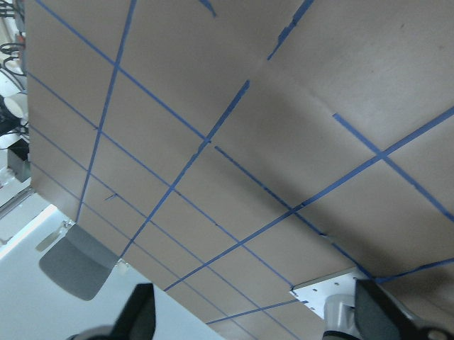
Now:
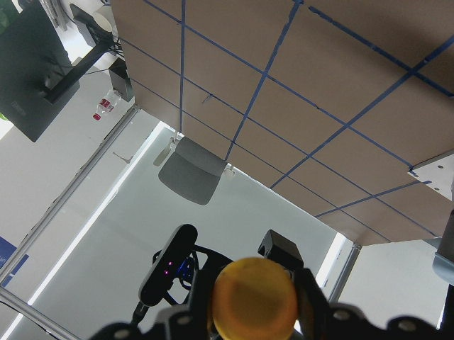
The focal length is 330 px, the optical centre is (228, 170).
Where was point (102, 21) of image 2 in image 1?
[13, 106]
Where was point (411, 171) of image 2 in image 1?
[292, 290]
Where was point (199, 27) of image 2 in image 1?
[115, 136]
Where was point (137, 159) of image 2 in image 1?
[16, 241]
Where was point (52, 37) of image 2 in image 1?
out of view
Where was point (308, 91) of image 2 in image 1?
[208, 209]
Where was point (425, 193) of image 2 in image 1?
[304, 311]
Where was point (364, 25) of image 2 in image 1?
[257, 170]
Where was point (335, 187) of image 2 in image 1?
[226, 296]
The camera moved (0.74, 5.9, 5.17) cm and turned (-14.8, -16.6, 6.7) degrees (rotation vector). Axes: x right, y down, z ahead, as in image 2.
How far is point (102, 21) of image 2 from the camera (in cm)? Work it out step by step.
Match in image 1: (13, 106)
Lens distortion: small
Corrected for the turn = (13, 106) rotated by (14.8, 16.6, -6.7) degrees = (110, 46)
Parallax in y = 46 - 21 = 25 px
Pixels from centre = 46 - 170 = -124 px
Depth = (focal length × move down - pixels from centre × move ahead) / parallax = (330 × 5.9 - (-124) × 5.17) / 25 = (1947 - (-641.08)) / 25 = 2588.08 / 25 = 103.5 cm
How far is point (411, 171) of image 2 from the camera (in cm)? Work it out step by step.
Match in image 1: (292, 290)
Lens distortion: small
Corrected for the turn = (292, 290) rotated by (14.8, 16.6, -6.7) degrees = (403, 193)
Parallax in y = 193 - 171 = 22 px
Pixels from centre = 193 - 170 = 23 px
Depth = (focal length × move down - pixels from centre × move ahead) / parallax = (330 × 5.9 - 23 × 5.17) / 22 = (1947 - 118.91) / 22 = 1828.09 / 22 = 83.1 cm
